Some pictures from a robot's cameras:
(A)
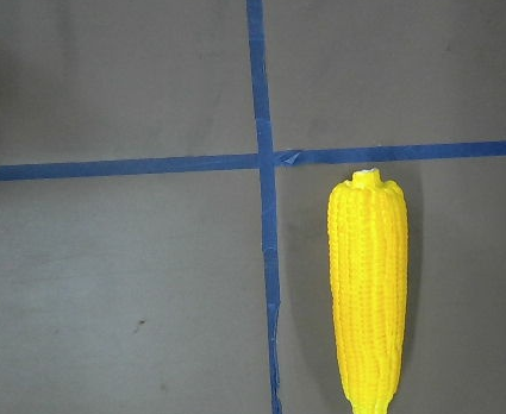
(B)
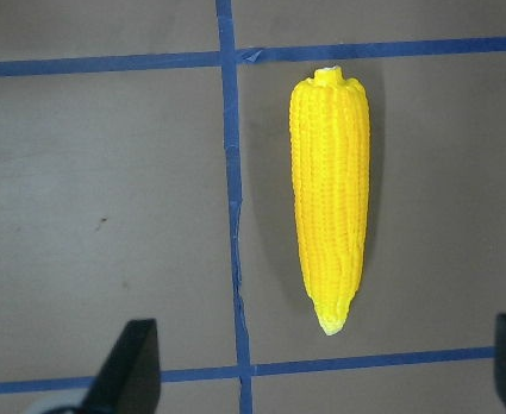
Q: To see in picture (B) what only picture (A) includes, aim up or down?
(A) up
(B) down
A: A
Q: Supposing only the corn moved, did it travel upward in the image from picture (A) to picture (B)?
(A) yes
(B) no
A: A
